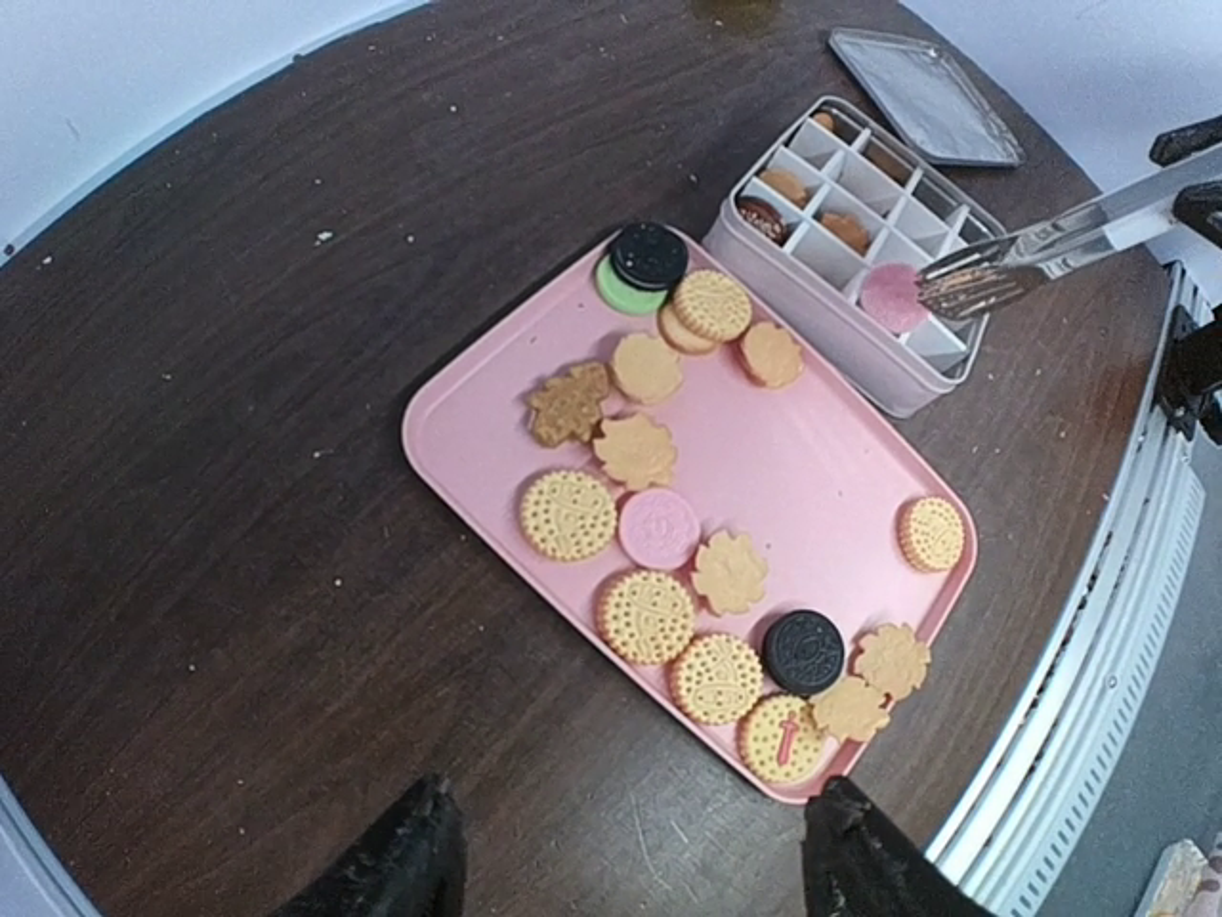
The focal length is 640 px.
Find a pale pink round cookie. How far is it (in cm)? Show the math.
Position in the image: (659, 526)
Opposite edges: (659, 488), (659, 570)
Size in the image = 570 - 488 = 82 px
Physical size: about 4.3 cm
Depth = focal length * physical size / size in the image = 640 * 4.3 / 82 = 33.6 cm
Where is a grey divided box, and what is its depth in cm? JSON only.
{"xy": [860, 172], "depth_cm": 40.5}
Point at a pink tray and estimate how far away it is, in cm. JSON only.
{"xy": [799, 467], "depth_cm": 36.7}
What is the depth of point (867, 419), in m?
0.382
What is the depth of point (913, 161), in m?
0.414
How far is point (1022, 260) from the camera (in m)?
0.252
